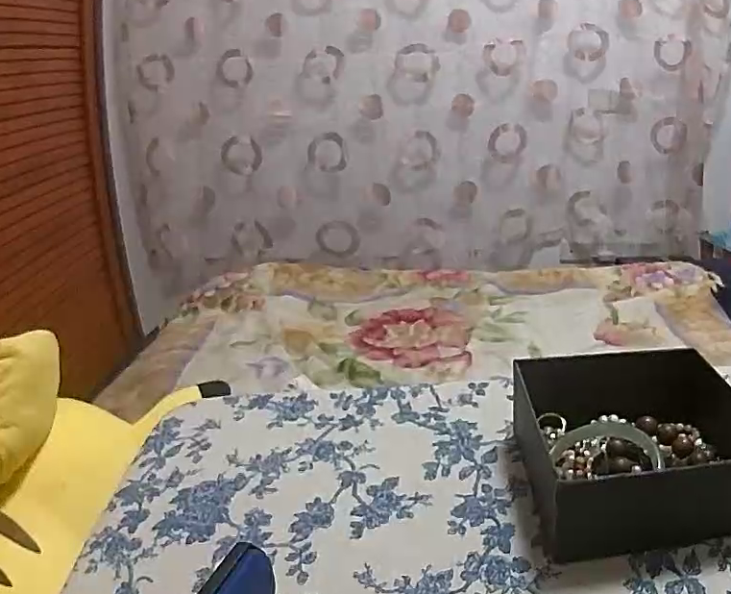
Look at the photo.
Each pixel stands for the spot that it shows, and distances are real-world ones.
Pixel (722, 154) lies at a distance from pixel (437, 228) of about 1.19 m.
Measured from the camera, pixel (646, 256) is 2.14 m away.
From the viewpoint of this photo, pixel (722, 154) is 2.00 m away.
